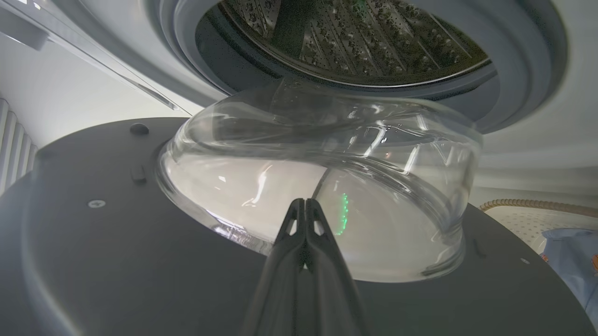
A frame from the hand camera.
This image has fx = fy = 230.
### Tell me how far into the scene the spot at pixel (510, 203) sits, measured from the camera. Roughly is fine.
355 mm or so.

### Distance of the spot at pixel (510, 204) from the lens? Roughly is fine.
Maybe 355 mm.

### How far would I have to move to get from the spot at pixel (513, 201) to the spot at pixel (510, 203) in a straight line? Roughly is fine.
5 mm

### Tell me how far into the scene the spot at pixel (238, 78) sits, measured from the camera. Roughly is fine.
306 mm, roughly.

### Checking: how far is the spot at pixel (513, 201) from my camera right now? Roughly is fine.
Around 352 mm.

### What is the Euclidean distance between the spot at pixel (510, 204) and the spot at pixel (238, 78)? Roughly is fine.
Roughly 452 mm.

